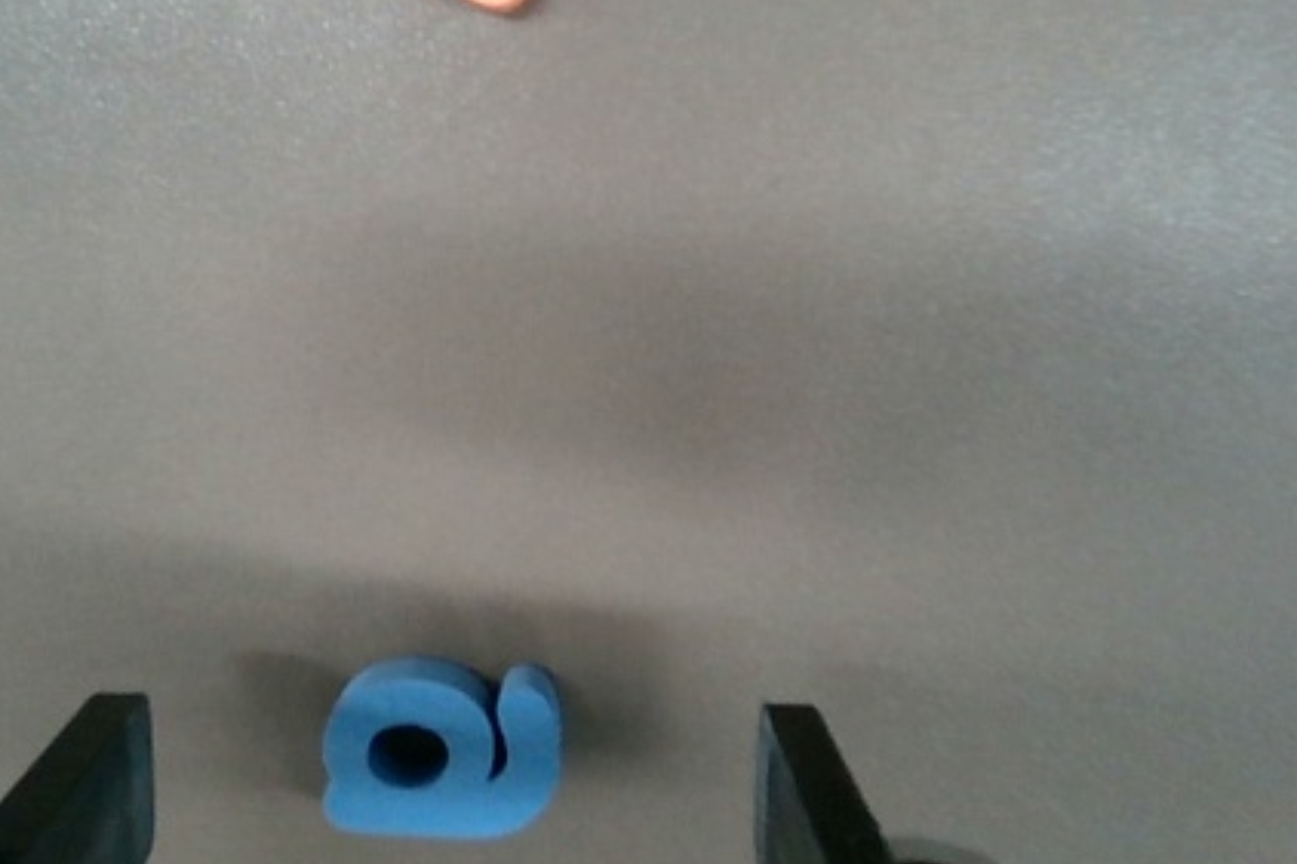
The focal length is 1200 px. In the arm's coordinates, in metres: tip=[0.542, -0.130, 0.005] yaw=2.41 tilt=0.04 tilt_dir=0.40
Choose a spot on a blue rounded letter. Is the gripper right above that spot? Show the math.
Blue rounded letter: at (437, 742)
Where the gripper would land: (454, 773)
Gap right in the picture ~ -0.003 m
Gap up in the picture ~ 0.001 m
Picture right, in the arm's axes = (cos(yaw), sin(yaw)) = (cos(2.41), sin(2.41)) = (-0.744, 0.668)
Picture up, in the arm's axes = (-sin(yaw), cos(yaw)) = (-0.668, -0.744)
Move = gap right * picture right + gap up * picture up = -0.003 * (-0.744, 0.668) + 0.001 * (-0.668, -0.744) = (0.002, -0.003) m
Target = tip + move = (0.542, -0.130) + (0.002, -0.003) = (0.544, -0.133) m
Length of the move = sqrt(0.002**2 + (-0.003)**2) = 0.004 m
Lined up (within 0.02 m)? 0.004 < 0.02, so yes
